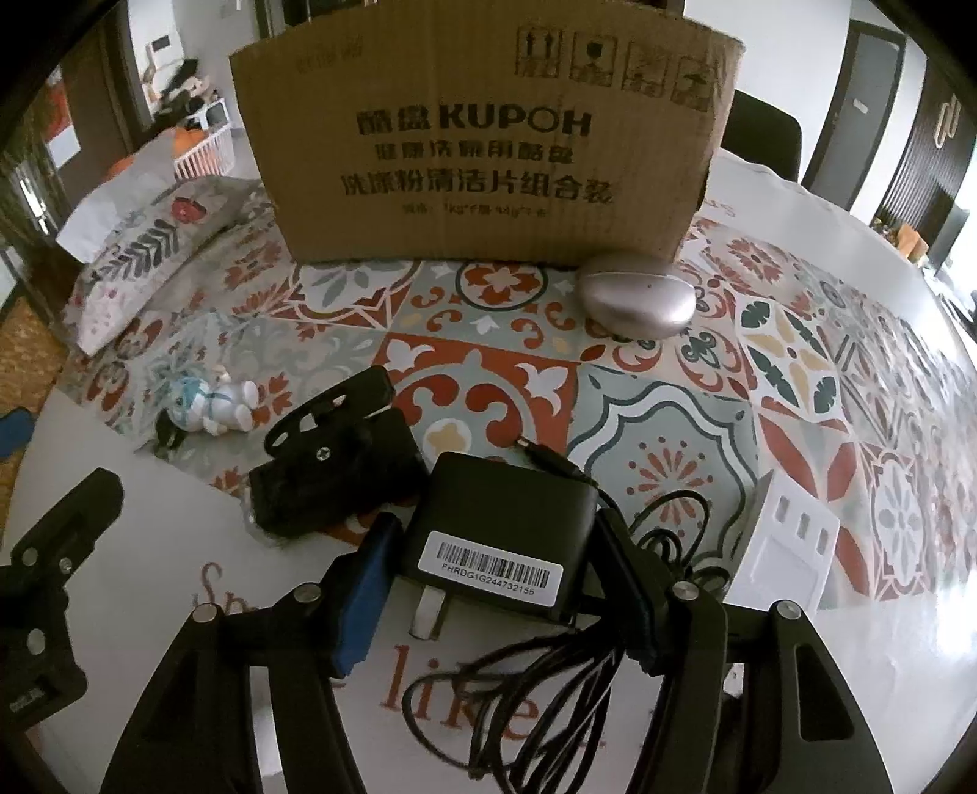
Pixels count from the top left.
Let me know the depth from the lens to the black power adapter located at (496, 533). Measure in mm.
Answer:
96 mm
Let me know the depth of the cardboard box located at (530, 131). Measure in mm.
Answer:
127 mm
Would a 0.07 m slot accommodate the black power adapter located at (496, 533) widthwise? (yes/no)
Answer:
yes
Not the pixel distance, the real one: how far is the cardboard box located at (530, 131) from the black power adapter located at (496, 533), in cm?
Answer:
15.9 cm
